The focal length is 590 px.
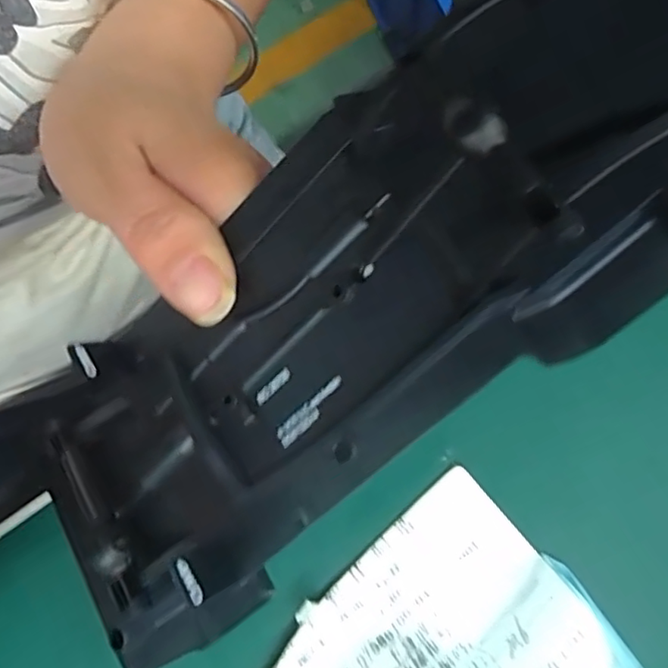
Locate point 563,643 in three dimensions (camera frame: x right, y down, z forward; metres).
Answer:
(0.065, 0.085, 0.168)

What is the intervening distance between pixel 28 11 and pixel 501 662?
0.238 m

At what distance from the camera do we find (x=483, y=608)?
17.8 cm

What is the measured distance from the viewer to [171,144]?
14.5 cm

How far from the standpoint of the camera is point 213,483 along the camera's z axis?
141mm

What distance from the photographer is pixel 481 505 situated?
0.181 m

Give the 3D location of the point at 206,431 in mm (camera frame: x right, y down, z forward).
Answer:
(-28, 21, 142)

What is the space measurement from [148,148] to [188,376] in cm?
5.6

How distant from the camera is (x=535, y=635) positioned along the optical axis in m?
0.171

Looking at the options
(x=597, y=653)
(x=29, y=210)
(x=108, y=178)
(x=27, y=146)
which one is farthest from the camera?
(x=29, y=210)

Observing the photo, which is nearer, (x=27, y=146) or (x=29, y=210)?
(x=27, y=146)

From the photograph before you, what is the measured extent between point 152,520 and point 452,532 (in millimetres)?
84

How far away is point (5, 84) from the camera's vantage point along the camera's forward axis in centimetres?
19.3

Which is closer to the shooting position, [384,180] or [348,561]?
[384,180]

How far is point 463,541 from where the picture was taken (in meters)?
0.181

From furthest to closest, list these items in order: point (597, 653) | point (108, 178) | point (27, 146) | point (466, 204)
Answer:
1. point (27, 146)
2. point (597, 653)
3. point (108, 178)
4. point (466, 204)

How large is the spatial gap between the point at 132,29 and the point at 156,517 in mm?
150

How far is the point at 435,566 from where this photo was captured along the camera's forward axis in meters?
0.180

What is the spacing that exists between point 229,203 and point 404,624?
12.8 centimetres

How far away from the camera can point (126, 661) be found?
0.532ft

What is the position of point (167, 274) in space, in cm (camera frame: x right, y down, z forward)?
(-3.6, -1.4, 13.7)

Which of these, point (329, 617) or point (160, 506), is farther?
point (329, 617)

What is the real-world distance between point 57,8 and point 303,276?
5.36 inches
